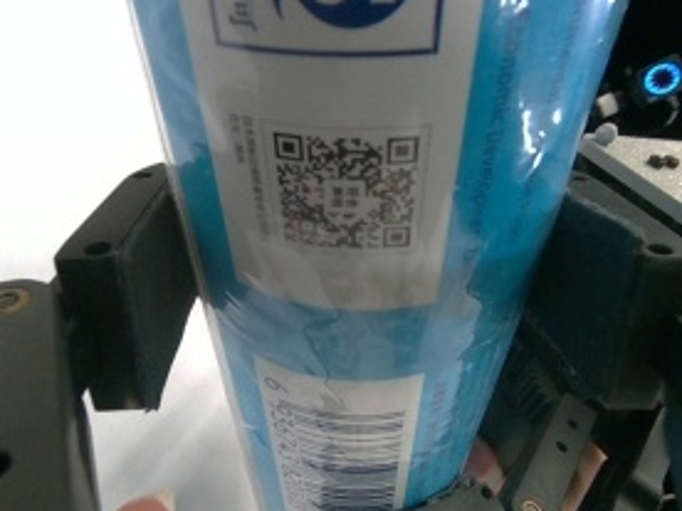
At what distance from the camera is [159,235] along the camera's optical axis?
88mm

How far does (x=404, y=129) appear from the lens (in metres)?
0.062

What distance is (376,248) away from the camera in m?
0.072

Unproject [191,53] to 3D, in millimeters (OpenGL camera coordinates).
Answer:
(-18, 24, -62)

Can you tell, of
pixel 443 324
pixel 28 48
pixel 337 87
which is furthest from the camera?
pixel 28 48

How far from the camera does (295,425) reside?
9.8 cm

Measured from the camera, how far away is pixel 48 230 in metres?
0.218

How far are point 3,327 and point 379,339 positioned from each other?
0.051 m

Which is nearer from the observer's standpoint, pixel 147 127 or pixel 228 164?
pixel 228 164

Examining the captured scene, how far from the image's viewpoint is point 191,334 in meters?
0.280

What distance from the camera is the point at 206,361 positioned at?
0.930 ft

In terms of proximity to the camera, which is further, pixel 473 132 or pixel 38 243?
pixel 38 243

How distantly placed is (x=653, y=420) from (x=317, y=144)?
0.444 ft

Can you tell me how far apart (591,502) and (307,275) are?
10.5 centimetres

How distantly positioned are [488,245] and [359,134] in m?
0.027

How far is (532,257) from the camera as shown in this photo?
87 mm

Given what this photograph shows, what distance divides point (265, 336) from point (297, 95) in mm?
42

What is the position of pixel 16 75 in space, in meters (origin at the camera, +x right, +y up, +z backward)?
(-0.147, 0.082, -0.236)

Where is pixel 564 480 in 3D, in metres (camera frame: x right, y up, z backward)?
(0.054, -0.055, -0.132)

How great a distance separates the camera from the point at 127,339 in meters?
0.078

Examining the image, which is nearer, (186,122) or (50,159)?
(186,122)

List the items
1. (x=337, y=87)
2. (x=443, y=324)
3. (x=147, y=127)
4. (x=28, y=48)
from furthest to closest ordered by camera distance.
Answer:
(x=147, y=127)
(x=28, y=48)
(x=443, y=324)
(x=337, y=87)

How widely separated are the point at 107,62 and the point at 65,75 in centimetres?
4.6
